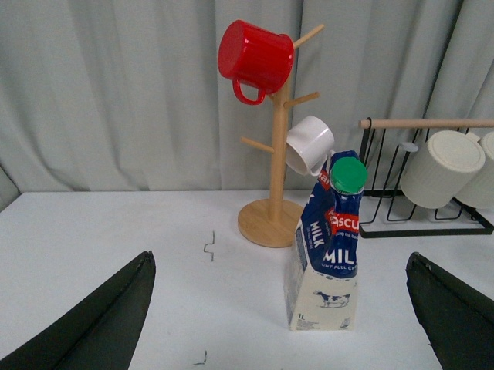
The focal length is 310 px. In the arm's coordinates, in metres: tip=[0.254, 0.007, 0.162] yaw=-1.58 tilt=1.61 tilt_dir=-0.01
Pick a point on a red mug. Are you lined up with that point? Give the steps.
Red mug: pixel (255, 55)
Where the gripper would land, going straight down: below the image
Gap right in the image ~ 0.001 m
Gap up in the image ~ 0.284 m
Image right, in the arm's axes = (cos(yaw), sin(yaw)) = (cos(-1.58), sin(-1.58)) = (-0.009, -1.000)
Image up, in the arm's axes = (-sin(yaw), cos(yaw)) = (1.000, -0.009)
Move = gap right * image right + gap up * image up = 0.001 * (-0.009, -1.000) + 0.284 * (1.000, -0.009) = (0.284, -0.004) m
New position = tip + move = (0.254, 0.007) + (0.284, -0.004) = (0.538, 0.003) m
Distance to move = sqrt(0.284**2 + (-0.004)**2) = 0.284 m
Lined up (within 0.02 m)? 0.284 >= 0.02, so no
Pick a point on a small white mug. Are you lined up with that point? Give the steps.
Small white mug: pixel (309, 139)
Where the gripper would land, going straight down: below the image
Gap right in the image ~ 0.087 m
Gap up in the image ~ 0.349 m
Image right, in the arm's axes = (cos(yaw), sin(yaw)) = (cos(-1.58), sin(-1.58)) = (-0.009, -1.000)
Image up, in the arm's axes = (-sin(yaw), cos(yaw)) = (1.000, -0.009)
Move = gap right * image right + gap up * image up = 0.087 * (-0.009, -1.000) + 0.349 * (1.000, -0.009) = (0.348, -0.090) m
New position = tip + move = (0.254, 0.007) + (0.348, -0.090) = (0.602, -0.083) m
Distance to move = sqrt(0.348**2 + (-0.090)**2) = 0.359 m
Lined up (within 0.02 m)? 0.359 >= 0.02, so no
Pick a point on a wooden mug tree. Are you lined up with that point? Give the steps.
Wooden mug tree: pixel (268, 220)
Where the gripper would land, going straight down: below the image
Gap right in the image ~ 0.035 m
Gap up in the image ~ 0.353 m
Image right, in the arm's axes = (cos(yaw), sin(yaw)) = (cos(-1.58), sin(-1.58)) = (-0.009, -1.000)
Image up, in the arm's axes = (-sin(yaw), cos(yaw)) = (1.000, -0.009)
Move = gap right * image right + gap up * image up = 0.035 * (-0.009, -1.000) + 0.353 * (1.000, -0.009) = (0.353, -0.038) m
New position = tip + move = (0.254, 0.007) + (0.353, -0.038) = (0.607, -0.031) m
Distance to move = sqrt(0.353**2 + (-0.038)**2) = 0.355 m
Lined up (within 0.02 m)? 0.355 >= 0.02, so no
